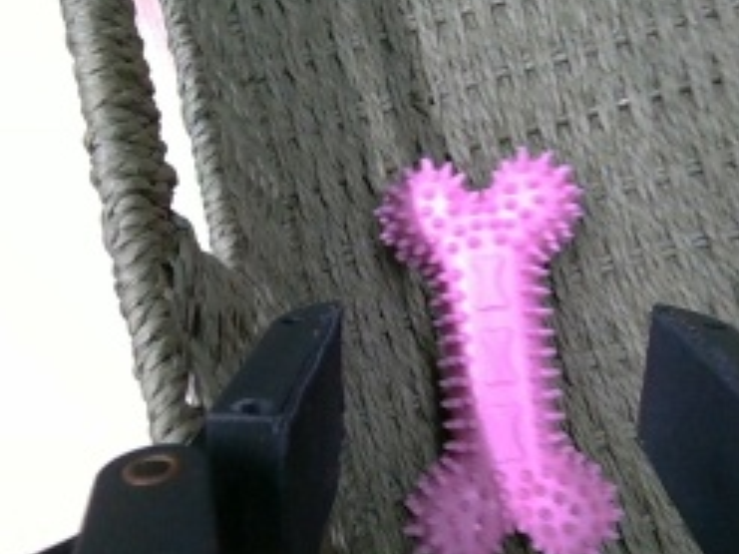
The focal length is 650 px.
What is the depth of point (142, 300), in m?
0.095
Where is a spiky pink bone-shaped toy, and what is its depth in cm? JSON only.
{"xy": [513, 480], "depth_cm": 17.3}
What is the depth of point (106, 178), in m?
0.097
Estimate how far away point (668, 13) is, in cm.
21.5
